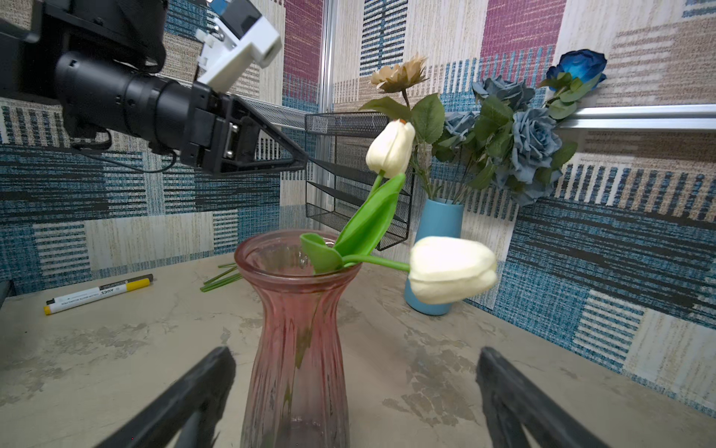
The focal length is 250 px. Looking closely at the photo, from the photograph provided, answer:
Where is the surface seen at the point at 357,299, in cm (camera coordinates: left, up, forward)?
(-0.6, -16.1, 55.0)

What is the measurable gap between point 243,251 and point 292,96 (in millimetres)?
756

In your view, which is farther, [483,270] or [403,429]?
[403,429]

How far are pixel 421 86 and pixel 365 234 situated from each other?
1.951 feet

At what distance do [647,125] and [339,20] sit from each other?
0.804 meters

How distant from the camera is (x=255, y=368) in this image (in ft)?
0.676

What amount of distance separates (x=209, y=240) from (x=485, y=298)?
756 mm

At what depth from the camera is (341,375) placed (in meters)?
0.223

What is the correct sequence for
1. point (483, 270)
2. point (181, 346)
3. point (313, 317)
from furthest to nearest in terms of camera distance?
point (181, 346)
point (313, 317)
point (483, 270)

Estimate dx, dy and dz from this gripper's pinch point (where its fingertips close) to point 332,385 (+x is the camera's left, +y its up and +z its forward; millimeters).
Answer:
(17, -77, 114)

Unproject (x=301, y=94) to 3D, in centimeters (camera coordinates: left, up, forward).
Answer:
(17.5, 39.5, 84.0)

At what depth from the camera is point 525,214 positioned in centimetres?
52.4

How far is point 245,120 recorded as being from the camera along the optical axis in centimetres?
21.6

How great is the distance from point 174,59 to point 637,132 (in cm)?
92.7

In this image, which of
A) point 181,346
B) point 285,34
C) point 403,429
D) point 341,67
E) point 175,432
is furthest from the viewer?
point 341,67

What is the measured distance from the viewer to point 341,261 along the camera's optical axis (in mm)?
169

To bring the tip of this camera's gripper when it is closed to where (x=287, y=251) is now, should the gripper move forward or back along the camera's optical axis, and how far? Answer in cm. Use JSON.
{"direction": "forward", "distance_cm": 12.2}

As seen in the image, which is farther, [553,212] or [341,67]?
[341,67]

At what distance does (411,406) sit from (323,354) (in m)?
0.206

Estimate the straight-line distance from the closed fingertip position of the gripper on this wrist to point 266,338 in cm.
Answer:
12.4

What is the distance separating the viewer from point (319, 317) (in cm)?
18.3

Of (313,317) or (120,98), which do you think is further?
(120,98)

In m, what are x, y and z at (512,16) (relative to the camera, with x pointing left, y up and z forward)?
(-0.309, 0.373, 0.489)

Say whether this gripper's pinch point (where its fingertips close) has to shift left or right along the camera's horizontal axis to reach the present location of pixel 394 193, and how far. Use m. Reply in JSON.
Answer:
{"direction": "right", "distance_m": 0.028}

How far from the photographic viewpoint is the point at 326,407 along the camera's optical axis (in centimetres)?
20.6

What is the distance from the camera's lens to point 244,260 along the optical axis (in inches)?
6.94

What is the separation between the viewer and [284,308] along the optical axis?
0.567 feet
